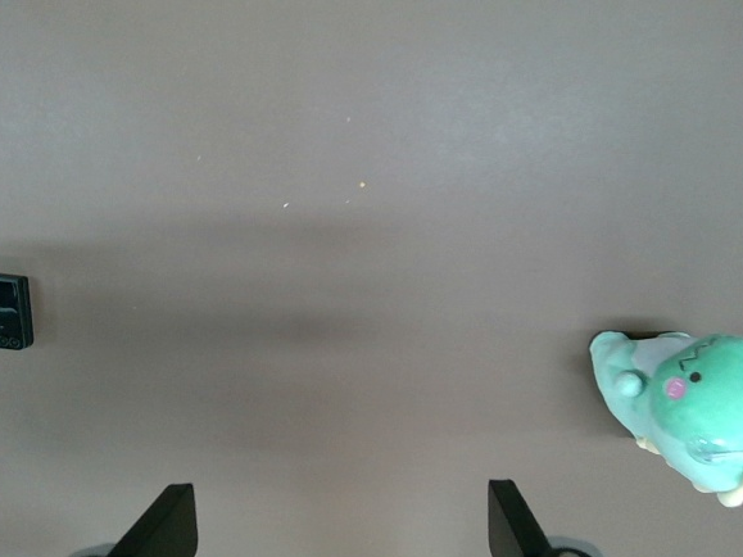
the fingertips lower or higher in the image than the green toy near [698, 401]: lower
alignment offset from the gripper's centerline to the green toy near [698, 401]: 25.7 cm right, then 3.3 cm down
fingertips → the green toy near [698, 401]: 32.9 cm
